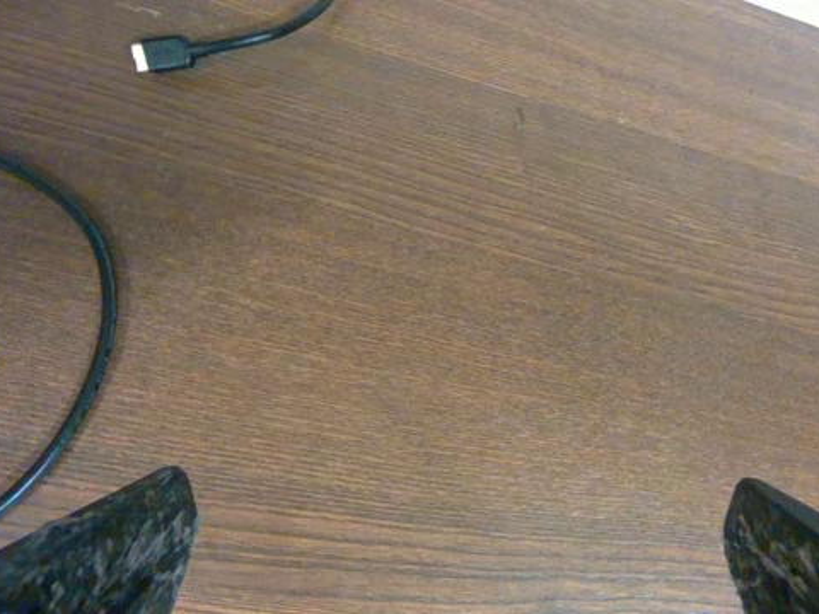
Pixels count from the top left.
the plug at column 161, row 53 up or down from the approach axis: up
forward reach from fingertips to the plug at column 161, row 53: 22.8 centimetres
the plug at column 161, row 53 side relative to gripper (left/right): left
